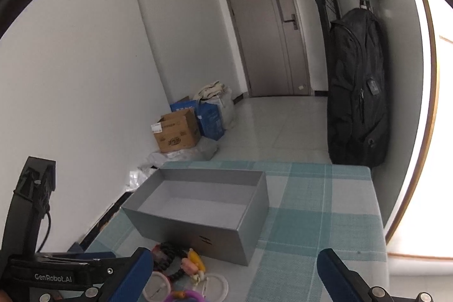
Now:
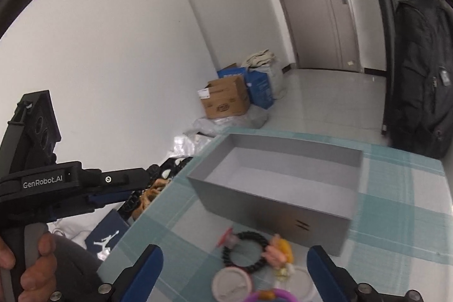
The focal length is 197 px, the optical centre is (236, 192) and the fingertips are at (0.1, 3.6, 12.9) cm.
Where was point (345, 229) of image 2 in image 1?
[240, 240]
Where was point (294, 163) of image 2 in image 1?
[211, 190]
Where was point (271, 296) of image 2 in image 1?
[181, 295]
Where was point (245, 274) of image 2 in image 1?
[166, 278]
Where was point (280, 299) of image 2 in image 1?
[191, 299]
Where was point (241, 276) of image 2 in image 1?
[162, 278]
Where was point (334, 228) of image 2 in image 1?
[230, 240]
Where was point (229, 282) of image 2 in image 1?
[154, 284]
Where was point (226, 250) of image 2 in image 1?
[154, 263]
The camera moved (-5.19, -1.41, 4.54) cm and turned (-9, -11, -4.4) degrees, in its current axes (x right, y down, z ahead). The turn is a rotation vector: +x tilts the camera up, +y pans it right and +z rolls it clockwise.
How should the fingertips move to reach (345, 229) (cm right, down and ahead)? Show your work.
Match in image 1: (240, 240)
Lens distortion: too large to triangulate
Depth ≈ 14.0 cm
Right of the camera ≈ 8.9 cm
Down from the camera ≈ 3.0 cm
Offset = (right, down, depth) - fingertips = (8.9, 3.0, 14.0) - (0.1, 3.6, 12.9) = (8.8, -0.6, 1.1) cm
Is that point where the fingertips would close? no
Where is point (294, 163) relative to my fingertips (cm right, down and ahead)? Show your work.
Match in image 1: (211, 190)
Lens distortion: small
Corrected for the turn = (211, 190) rotated by (9, 11, 4.4) degrees = (250, 158)
Disparity in x = 250 - 294 = -44 px
Pixels from centre = 250 - 236 = 14 px
Depth = (focal length · move right - pixels from centre · move ahead) / disparity = (197 · (-5.19) - 14 · 4.54) / (-44) = (-1022.43 - 63.56) / (-44) = -1085.99 / (-44) = 24.7 cm
Right of the camera ≈ 7.6 cm
Down from the camera ≈ -3.7 cm
Offset = (right, down, depth) - fingertips = (7.6, -3.7, 24.7) - (0.1, 3.6, 12.9) = (7.5, -7.3, 11.8) cm
Is that point where the fingertips would close? no
